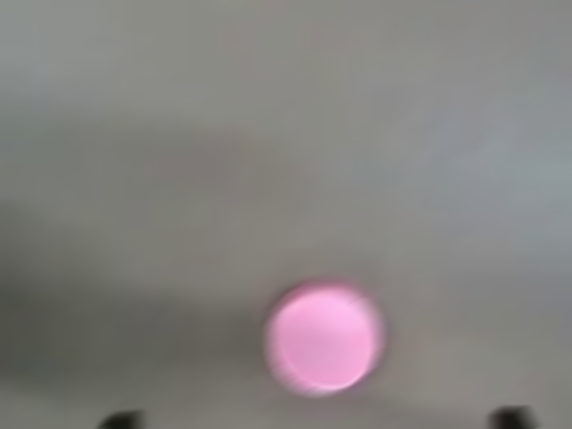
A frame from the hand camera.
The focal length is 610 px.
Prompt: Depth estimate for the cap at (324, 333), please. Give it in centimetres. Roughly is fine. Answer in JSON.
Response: {"result_cm": 23}

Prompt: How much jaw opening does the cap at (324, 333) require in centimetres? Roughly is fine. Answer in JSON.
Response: {"result_cm": 4}

